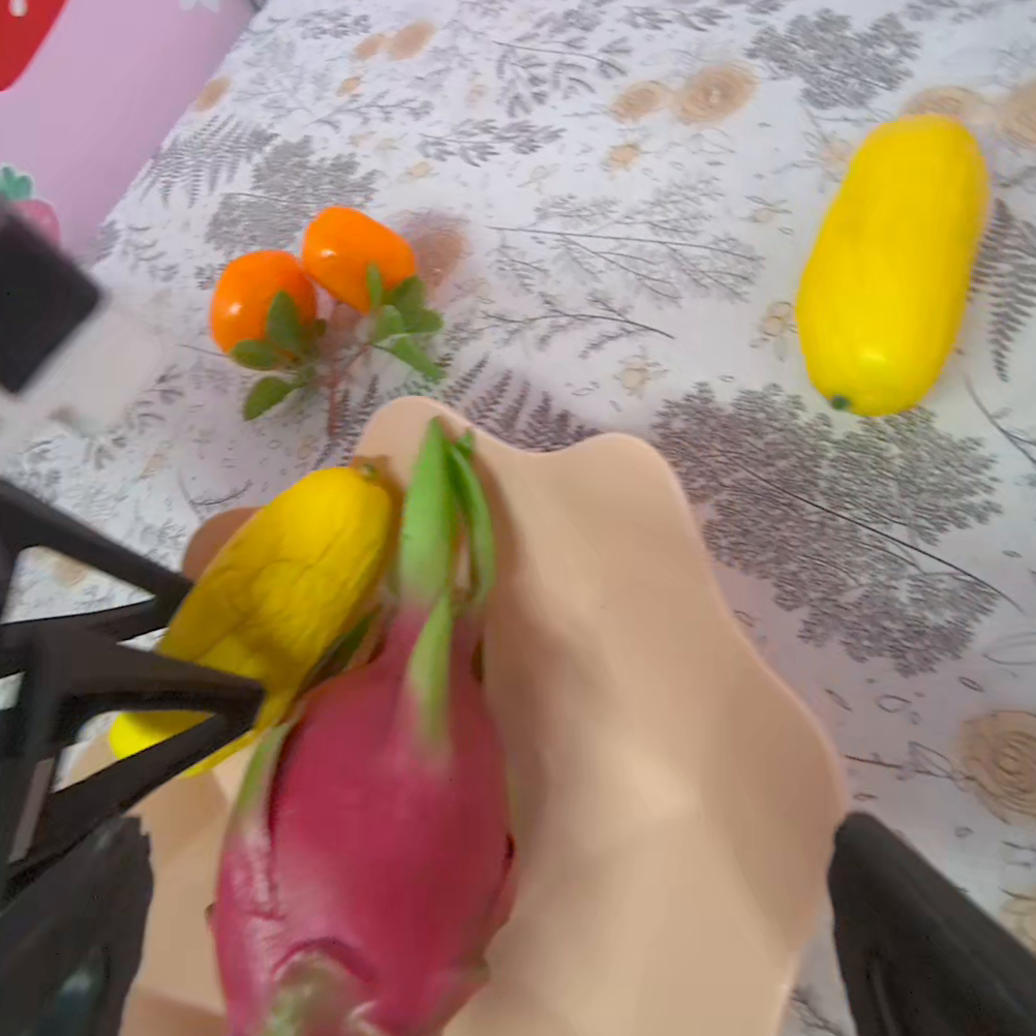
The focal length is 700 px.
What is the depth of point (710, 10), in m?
0.397
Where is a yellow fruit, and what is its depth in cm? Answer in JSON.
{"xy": [884, 291], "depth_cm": 22.3}
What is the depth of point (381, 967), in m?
0.173
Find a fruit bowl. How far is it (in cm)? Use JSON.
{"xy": [670, 760], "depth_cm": 21.9}
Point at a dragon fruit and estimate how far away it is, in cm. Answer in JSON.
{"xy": [367, 863], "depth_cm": 18.0}
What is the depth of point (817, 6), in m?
0.364
